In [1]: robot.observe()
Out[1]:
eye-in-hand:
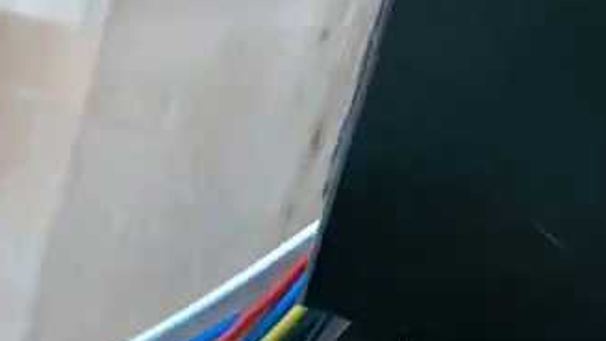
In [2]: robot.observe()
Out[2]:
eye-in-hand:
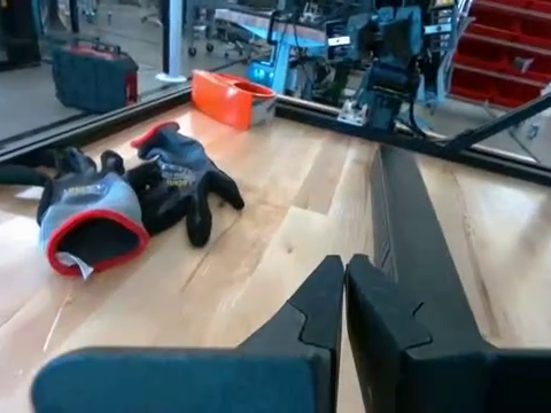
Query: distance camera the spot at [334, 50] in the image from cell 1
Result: 5.4 inches
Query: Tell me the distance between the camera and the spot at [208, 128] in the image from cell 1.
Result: 5.3 inches
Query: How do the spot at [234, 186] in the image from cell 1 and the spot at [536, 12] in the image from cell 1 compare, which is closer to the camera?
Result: the spot at [536, 12] in the image from cell 1
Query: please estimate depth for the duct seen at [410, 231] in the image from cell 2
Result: 13.9 inches
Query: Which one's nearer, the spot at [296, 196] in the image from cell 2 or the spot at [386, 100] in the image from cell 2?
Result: the spot at [296, 196] in the image from cell 2
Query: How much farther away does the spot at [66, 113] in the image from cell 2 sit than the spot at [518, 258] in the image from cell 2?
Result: 82.0 inches
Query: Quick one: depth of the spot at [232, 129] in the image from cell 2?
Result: 24.9 inches
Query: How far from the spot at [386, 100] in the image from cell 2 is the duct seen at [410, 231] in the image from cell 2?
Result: 15.1 inches
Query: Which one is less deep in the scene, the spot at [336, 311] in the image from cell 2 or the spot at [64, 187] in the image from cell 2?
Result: the spot at [336, 311] in the image from cell 2
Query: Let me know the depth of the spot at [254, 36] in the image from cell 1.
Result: 5.4 inches
